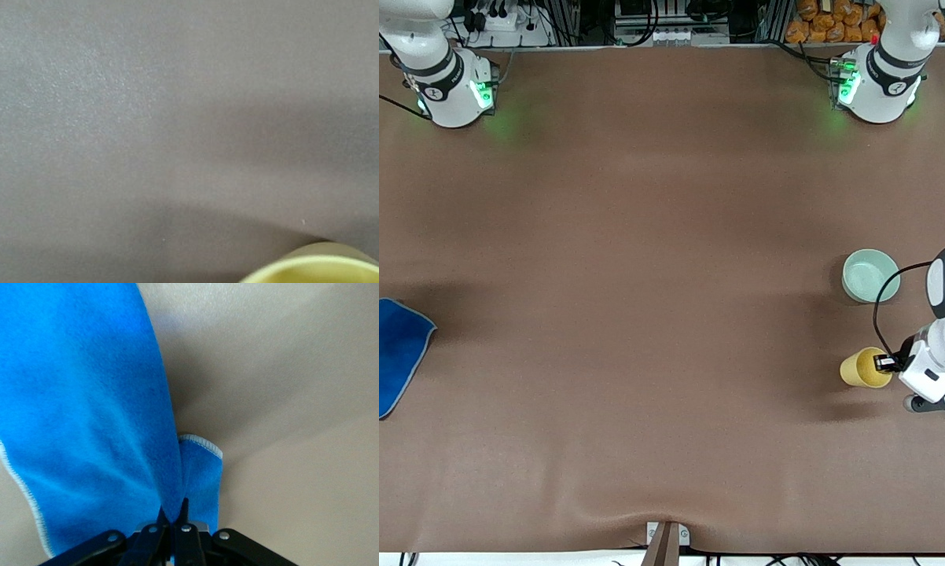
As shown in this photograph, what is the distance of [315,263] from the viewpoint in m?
0.196

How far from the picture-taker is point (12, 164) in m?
0.214

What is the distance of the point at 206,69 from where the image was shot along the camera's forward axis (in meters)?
0.203

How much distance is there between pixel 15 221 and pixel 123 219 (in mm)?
50

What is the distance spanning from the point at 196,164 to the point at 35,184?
0.245 feet

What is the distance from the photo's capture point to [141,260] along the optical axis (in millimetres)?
212

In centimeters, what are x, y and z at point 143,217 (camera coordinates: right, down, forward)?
(-2.1, 3.6, 21.0)

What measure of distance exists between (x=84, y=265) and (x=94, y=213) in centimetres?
2.7

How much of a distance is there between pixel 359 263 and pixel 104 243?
0.389 feet

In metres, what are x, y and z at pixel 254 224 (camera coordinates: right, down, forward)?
(0.030, 0.039, 0.206)

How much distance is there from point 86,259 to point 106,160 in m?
0.049

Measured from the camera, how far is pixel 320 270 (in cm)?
19.5

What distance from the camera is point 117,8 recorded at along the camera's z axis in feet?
0.673

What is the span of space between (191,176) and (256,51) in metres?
0.063

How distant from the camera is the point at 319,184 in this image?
0.663ft

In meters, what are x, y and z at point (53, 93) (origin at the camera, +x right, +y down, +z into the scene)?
(-0.059, -0.020, 0.210)

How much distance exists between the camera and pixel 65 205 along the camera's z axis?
8.38 inches

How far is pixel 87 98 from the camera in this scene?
8.22 inches
